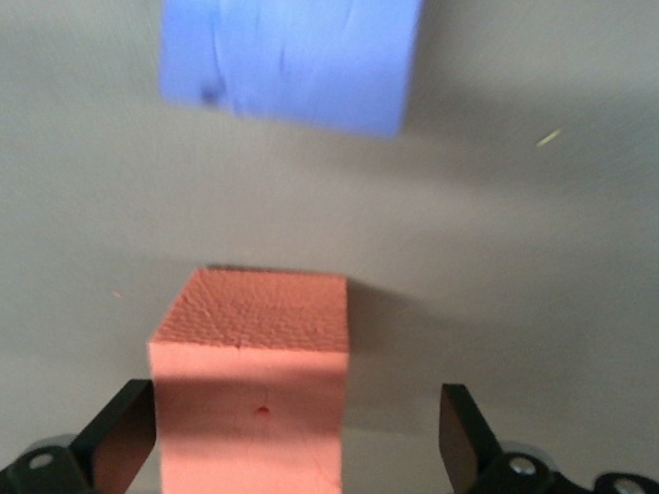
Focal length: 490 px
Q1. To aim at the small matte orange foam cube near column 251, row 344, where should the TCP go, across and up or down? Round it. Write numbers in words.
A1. one centimetre left, three centimetres up

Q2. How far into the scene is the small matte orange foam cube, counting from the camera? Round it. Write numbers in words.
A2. fourteen centimetres

